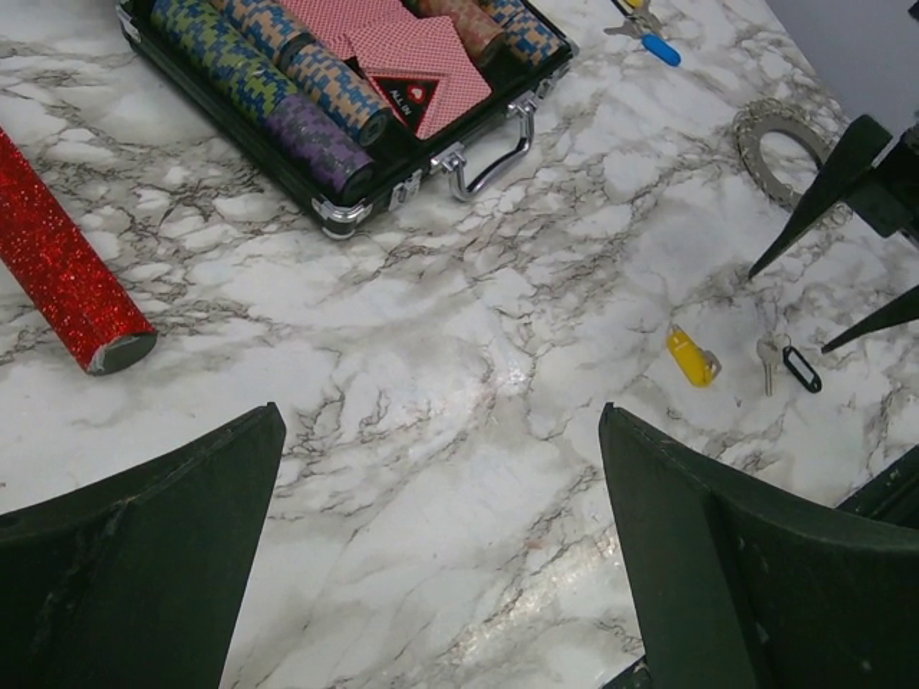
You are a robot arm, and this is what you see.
gripper to the red glitter tube at pixel [46, 251]: go left or go right? Left
If the gripper were to line up with the yellow-tagged key at pixel [700, 365], would it shift left or right? Right
